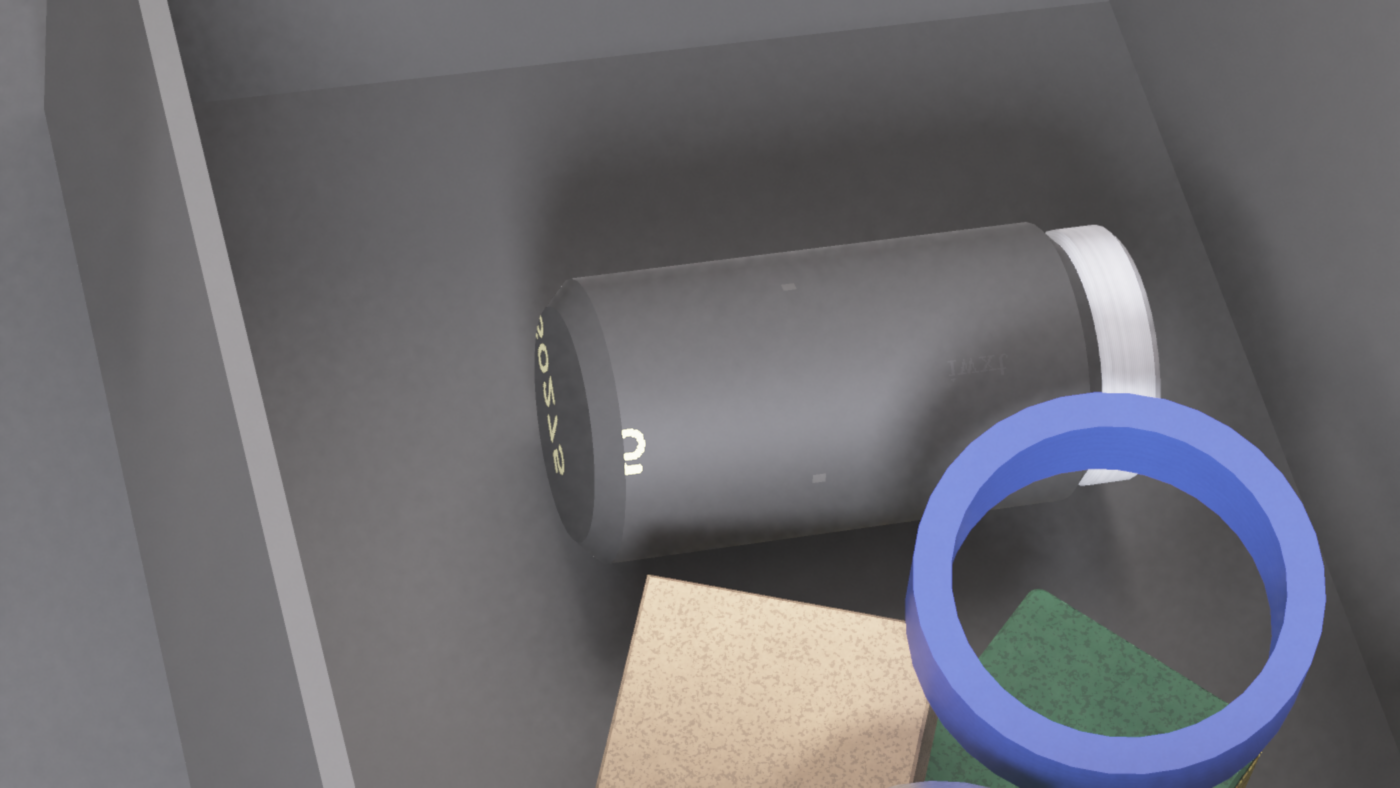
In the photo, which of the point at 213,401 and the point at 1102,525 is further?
the point at 1102,525

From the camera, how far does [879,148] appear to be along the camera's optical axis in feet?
3.96

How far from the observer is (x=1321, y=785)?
43.69 inches

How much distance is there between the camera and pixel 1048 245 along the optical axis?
43.67 inches

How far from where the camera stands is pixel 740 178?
1.20 m

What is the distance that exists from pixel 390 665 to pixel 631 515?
0.07 m

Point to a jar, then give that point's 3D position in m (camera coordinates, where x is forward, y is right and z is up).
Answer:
(821, 381), at (1.079, 0.029, 0.003)

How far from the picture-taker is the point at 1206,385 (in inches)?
46.32

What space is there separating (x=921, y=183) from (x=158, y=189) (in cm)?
27.4

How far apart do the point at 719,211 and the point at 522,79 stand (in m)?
0.07

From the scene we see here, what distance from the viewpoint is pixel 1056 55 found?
1235 mm

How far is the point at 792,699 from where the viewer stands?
3.390 ft

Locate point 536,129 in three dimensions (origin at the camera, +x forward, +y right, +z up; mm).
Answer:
(1196, -43, 70)

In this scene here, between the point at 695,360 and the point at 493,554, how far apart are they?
81 millimetres

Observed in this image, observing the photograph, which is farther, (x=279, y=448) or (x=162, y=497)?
(x=279, y=448)

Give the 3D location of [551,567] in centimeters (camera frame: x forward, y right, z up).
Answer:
(111.7, -3.7, -4.3)

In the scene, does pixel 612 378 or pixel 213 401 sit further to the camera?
pixel 612 378

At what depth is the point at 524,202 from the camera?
118.1 cm
